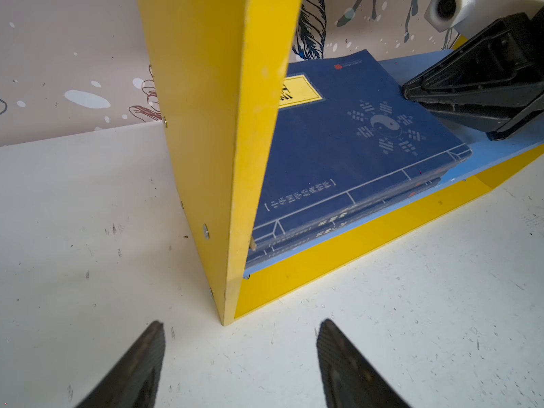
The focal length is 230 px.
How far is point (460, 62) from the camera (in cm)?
19.2
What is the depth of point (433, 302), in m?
0.287
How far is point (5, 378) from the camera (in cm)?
21.7
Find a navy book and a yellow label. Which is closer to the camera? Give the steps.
Navy book: pixel (360, 146), depth ≈ 17.0 cm
Yellow label: pixel (299, 92), depth ≈ 19.3 cm
Compare the depths: 17.0 < 19.3
Answer: navy book
